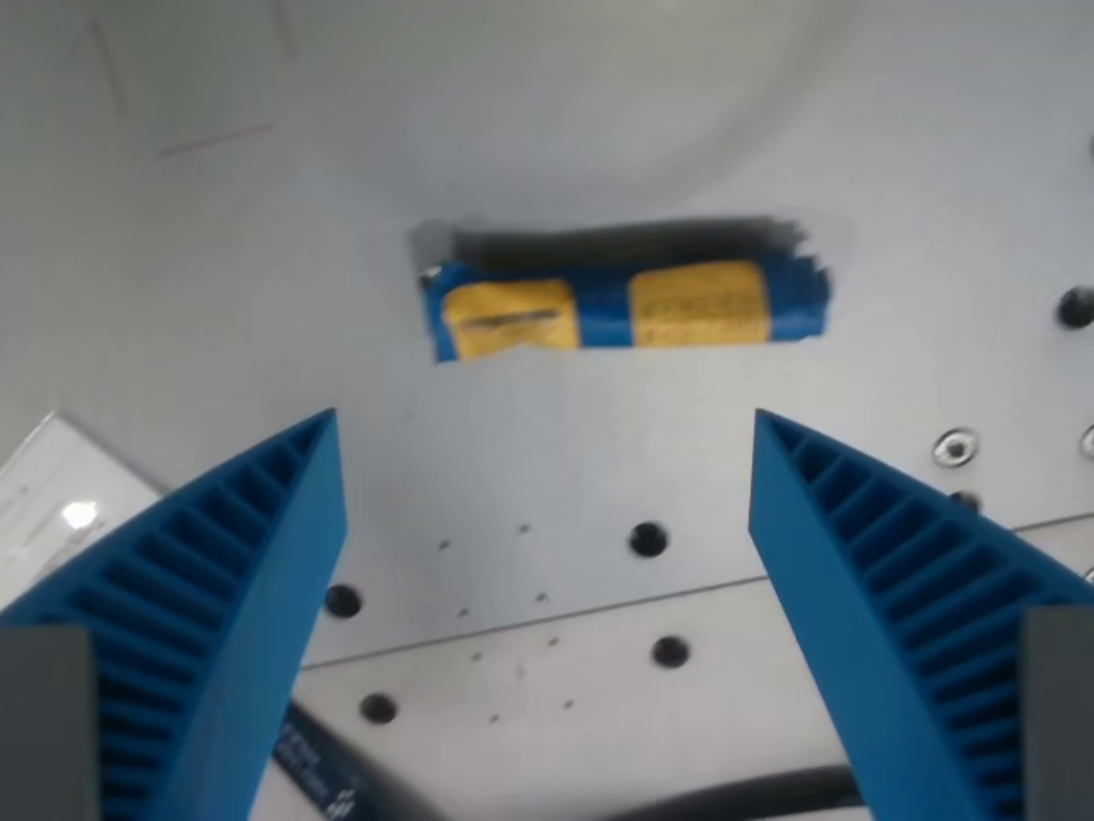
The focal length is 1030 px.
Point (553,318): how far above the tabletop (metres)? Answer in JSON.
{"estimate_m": 0.034}

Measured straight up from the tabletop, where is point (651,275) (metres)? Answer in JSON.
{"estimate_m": 0.025}

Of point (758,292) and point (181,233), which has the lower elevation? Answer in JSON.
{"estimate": "point (181,233)"}

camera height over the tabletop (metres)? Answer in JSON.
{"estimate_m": 0.401}

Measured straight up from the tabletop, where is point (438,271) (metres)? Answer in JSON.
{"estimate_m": 0.021}

